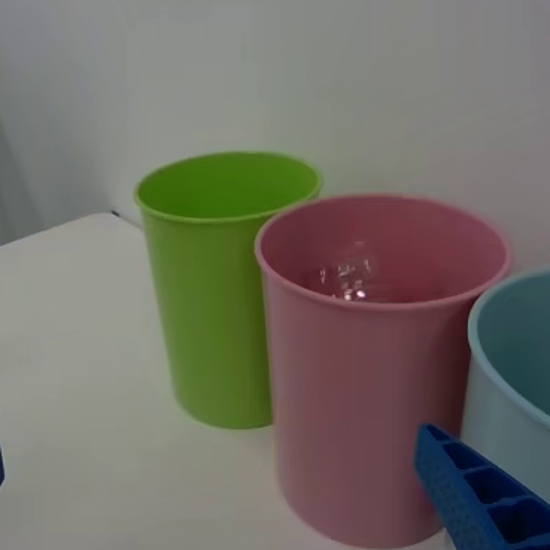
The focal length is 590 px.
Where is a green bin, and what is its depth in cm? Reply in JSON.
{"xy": [200, 233], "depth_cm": 45.3}
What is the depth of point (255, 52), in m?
0.631
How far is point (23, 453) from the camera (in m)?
0.559
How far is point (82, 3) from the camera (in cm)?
89.3
